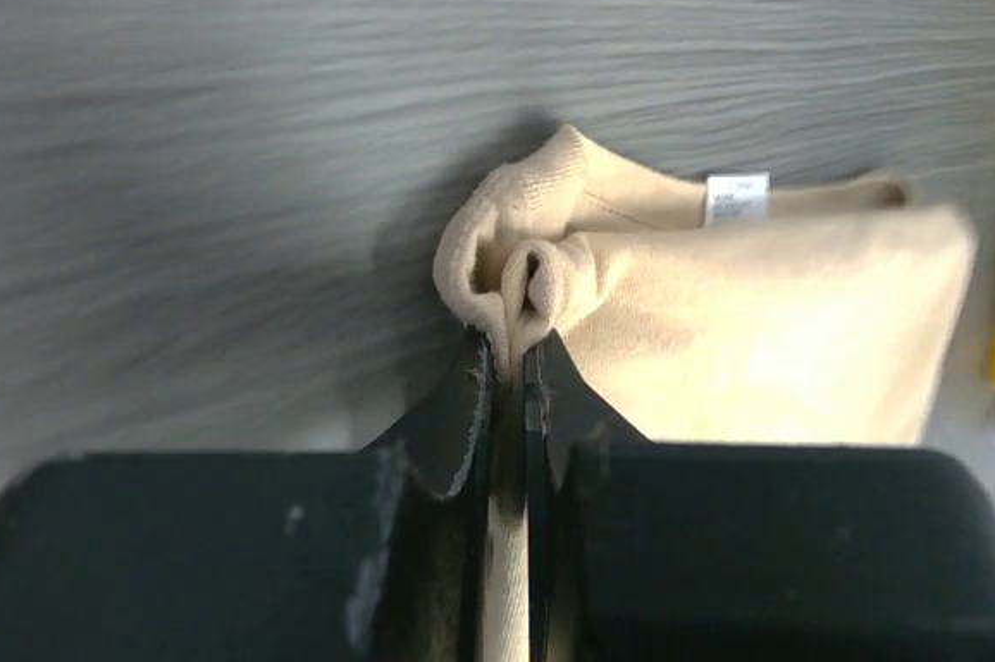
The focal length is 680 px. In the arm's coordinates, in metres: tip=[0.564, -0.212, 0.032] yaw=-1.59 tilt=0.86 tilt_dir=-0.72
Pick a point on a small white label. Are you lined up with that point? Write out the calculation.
Small white label: pixel (737, 196)
Spot straight below the gripper: (489, 322)
Offset right in the image ≈ 0.085 m
Offset up in the image ≈ 0.022 m
Image right, in the arm's axes = (cos(yaw), sin(yaw)) = (cos(-1.59), sin(-1.59)) = (-0.019, -1.000)
Image up, in the arm's axes = (-sin(yaw), cos(yaw)) = (1.000, -0.019)
Move = offset right × image right + offset up × image up = 0.085 × (-0.019, -1.000) + 0.022 × (1.000, -0.019) = (0.020, -0.085) m
Goal = tip + move = (0.564, -0.212) + (0.020, -0.085) = (0.584, -0.297) m
Length of the move = √(0.020² + (-0.085)²) = 0.087 m
Lined up (within 0.02 m)? 0.087 ≥ 0.02, so no
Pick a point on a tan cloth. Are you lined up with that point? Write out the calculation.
Tan cloth: pixel (797, 325)
Spot straight below the gripper: (489, 322)
Offset right in the image ≈ 0.103 m
Offset up in the image ≈ -0.019 m
Image right, in the arm's axes = (cos(yaw), sin(yaw)) = (cos(-1.59), sin(-1.59)) = (-0.019, -1.000)
Image up, in the arm's axes = (-sin(yaw), cos(yaw)) = (1.000, -0.019)
Move = offset right × image right + offset up × image up = 0.103 × (-0.019, -1.000) + (-0.019) × (1.000, -0.019) = (-0.021, -0.103) m
Goal = tip + move = (0.564, -0.212) + (-0.021, -0.103) = (0.543, -0.315) m
Length of the move = √((-0.021)² + (-0.103)²) = 0.105 m
Lined up (within 0.02 m)? 0.105 ≥ 0.02, so no
